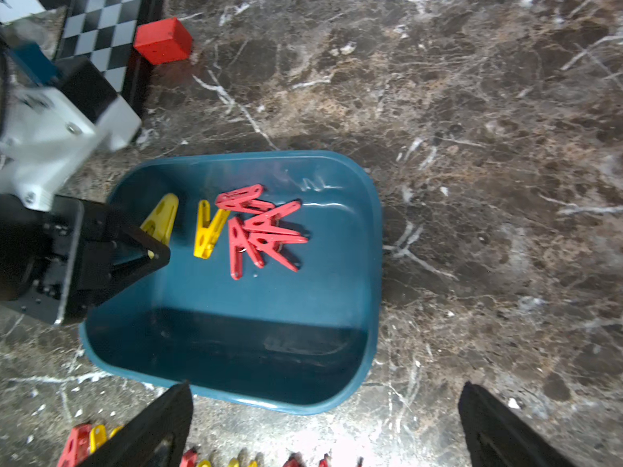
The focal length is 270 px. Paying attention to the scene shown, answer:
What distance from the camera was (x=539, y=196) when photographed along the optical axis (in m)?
0.21

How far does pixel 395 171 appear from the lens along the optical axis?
9.74 inches

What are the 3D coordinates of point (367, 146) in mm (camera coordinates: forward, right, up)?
(261, 54, 77)

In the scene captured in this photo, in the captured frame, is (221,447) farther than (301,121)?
No

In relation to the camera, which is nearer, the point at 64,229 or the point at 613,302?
the point at 64,229

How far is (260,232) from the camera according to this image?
261mm

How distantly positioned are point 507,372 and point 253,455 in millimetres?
214

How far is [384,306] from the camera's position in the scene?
0.738ft

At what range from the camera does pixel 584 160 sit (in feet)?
0.67

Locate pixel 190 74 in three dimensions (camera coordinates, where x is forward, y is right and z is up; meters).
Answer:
(0.352, -0.150, 0.186)

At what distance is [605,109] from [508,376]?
211mm

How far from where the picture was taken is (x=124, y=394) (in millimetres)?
280

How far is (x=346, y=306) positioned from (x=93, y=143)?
0.686ft

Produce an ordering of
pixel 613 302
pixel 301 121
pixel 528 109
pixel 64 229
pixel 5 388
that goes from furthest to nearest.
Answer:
pixel 5 388 → pixel 301 121 → pixel 528 109 → pixel 613 302 → pixel 64 229

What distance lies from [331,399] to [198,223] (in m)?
0.20

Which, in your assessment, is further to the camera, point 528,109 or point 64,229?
point 528,109

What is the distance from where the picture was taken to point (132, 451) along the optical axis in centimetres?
6.7

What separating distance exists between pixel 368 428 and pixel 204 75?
39.3 cm

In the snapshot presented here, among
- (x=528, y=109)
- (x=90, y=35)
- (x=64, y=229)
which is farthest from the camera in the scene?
(x=90, y=35)

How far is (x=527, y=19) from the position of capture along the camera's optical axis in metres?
0.24

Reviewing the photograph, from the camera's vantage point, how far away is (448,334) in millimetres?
206

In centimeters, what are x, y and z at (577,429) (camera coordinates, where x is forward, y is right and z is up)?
(17.1, 18.0, -12.4)

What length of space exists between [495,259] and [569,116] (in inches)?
4.97
